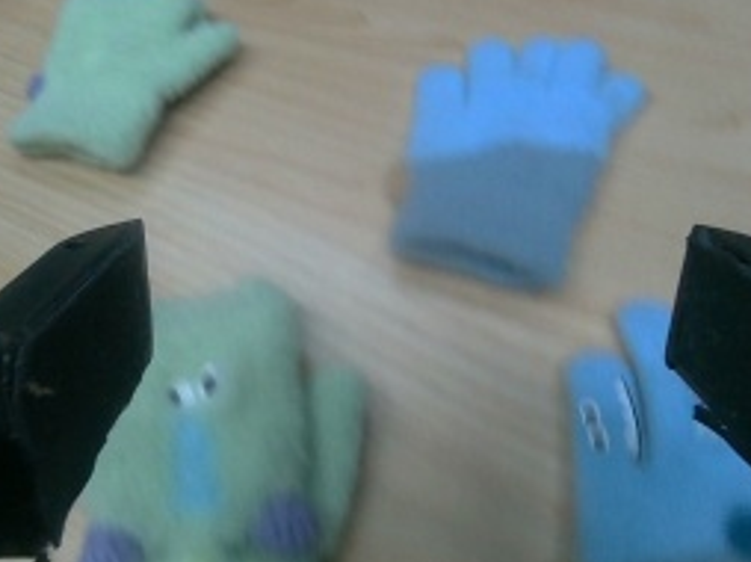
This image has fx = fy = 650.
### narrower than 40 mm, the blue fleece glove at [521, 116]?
No

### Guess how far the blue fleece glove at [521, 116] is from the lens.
Around 248 mm

